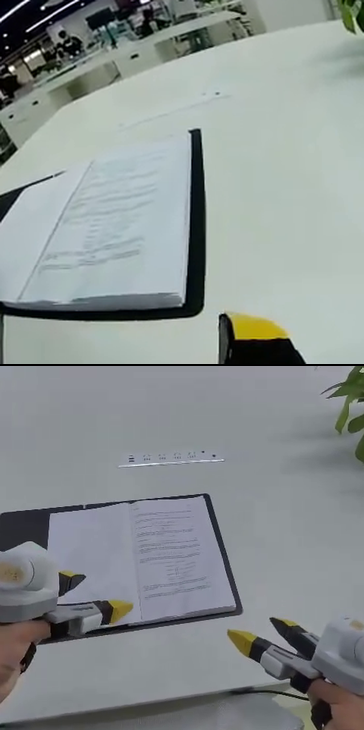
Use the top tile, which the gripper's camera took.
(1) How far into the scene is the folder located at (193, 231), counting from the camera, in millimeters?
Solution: 271mm.
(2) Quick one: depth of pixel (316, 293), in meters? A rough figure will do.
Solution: 0.18m.
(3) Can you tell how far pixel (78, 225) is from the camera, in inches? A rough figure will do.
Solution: 13in.
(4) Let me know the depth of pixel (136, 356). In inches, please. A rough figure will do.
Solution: 7in.
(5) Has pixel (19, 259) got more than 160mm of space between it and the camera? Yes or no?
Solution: Yes.
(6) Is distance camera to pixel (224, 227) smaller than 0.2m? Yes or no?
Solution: No.
